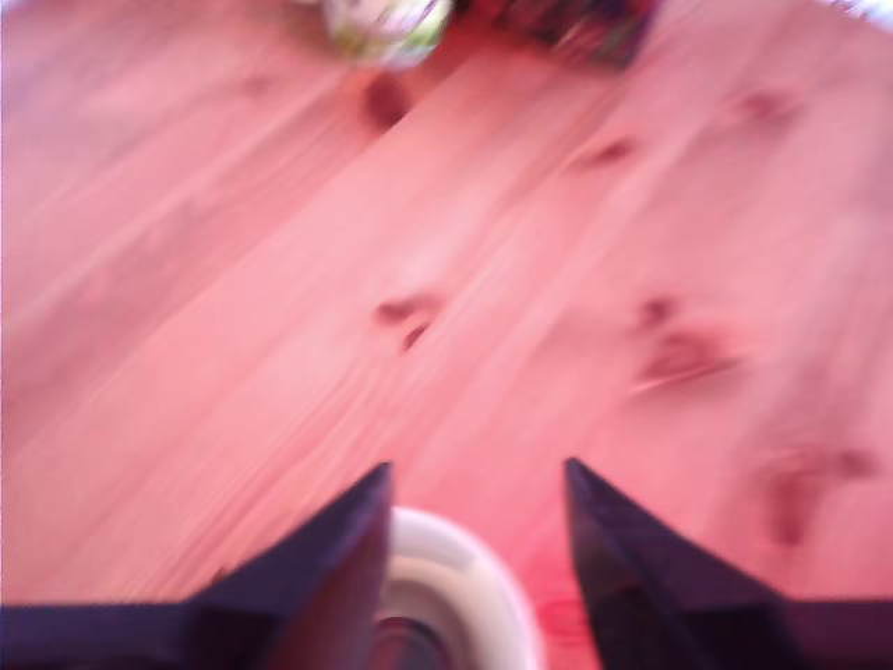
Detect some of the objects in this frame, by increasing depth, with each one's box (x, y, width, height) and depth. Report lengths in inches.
- white cup: [382, 507, 162, 163], 6.9 in
- white green jar: [322, 0, 130, 68], 14.0 in

